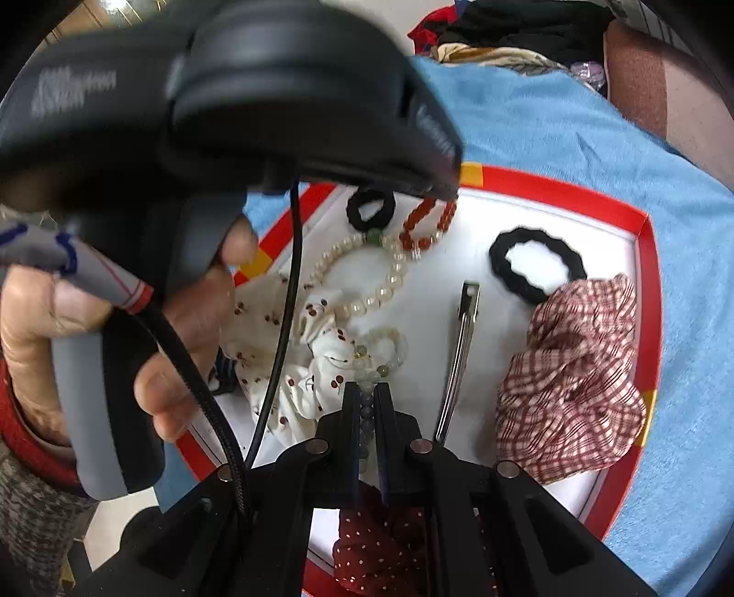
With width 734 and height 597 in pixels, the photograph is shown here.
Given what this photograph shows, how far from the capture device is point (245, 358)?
14.0 centimetres

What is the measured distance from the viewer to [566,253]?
0.129 meters

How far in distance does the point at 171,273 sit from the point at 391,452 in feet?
0.254

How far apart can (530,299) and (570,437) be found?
0.074m

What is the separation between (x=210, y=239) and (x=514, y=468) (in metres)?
0.103

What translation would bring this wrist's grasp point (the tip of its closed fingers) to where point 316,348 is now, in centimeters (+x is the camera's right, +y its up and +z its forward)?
(-2.2, 2.1, 0.1)

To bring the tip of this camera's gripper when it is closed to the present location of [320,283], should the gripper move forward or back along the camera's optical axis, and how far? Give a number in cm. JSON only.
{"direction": "forward", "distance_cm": 6.2}

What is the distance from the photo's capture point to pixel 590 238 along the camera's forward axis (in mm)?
131

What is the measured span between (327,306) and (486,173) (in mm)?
142

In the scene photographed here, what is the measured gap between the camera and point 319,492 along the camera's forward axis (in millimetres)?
61

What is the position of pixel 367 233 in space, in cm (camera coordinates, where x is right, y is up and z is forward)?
(0.4, 5.8, 19.3)

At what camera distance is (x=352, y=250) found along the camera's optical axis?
0.645ft

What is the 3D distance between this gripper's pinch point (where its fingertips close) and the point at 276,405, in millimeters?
43

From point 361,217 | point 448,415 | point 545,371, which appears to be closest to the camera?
point 545,371

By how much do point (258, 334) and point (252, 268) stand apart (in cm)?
9.2

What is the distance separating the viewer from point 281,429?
0.415ft

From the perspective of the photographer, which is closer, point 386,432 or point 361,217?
point 386,432

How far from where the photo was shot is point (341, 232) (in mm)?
211

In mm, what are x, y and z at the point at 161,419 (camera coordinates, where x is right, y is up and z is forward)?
(-59, -30, 63)

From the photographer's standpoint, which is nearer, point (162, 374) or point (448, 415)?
point (162, 374)

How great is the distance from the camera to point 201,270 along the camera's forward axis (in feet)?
0.217

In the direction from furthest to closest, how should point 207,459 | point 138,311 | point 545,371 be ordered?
point 207,459
point 545,371
point 138,311

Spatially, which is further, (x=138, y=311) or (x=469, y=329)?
(x=469, y=329)

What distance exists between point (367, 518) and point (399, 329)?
97 millimetres

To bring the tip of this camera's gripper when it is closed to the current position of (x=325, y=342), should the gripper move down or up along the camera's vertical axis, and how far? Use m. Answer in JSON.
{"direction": "up", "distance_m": 0.024}

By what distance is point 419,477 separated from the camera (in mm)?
66

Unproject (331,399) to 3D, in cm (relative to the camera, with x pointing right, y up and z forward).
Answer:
(-1.3, -3.7, 12.1)
